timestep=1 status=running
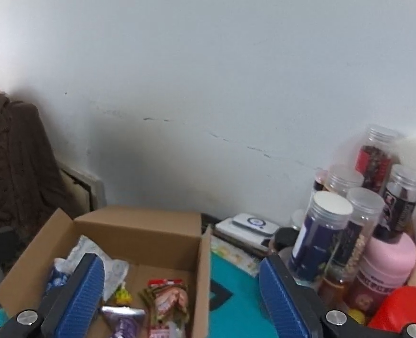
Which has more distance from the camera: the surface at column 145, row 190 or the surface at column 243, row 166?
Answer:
the surface at column 145, row 190
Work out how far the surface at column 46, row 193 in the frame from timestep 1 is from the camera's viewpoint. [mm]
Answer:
852 mm
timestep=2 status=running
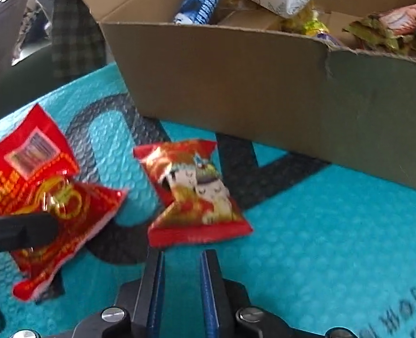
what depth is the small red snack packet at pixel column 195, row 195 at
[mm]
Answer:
142 mm
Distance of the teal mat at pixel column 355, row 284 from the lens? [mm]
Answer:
124 mm
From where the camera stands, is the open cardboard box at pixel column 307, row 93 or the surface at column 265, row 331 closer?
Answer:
the surface at column 265, row 331
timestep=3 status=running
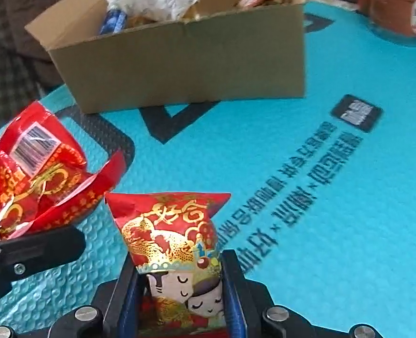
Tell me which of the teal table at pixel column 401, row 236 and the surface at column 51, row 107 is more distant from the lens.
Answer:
the surface at column 51, row 107
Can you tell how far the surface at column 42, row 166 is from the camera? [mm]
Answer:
142 mm
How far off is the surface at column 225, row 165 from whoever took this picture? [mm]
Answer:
209 mm
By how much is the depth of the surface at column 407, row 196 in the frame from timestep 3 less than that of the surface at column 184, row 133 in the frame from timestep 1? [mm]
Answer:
530 mm
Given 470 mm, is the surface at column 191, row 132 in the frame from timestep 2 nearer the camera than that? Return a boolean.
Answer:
true
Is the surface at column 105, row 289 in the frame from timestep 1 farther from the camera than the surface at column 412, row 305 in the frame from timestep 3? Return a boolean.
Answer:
true
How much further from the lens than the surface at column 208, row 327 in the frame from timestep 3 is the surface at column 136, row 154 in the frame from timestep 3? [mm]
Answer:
138 mm
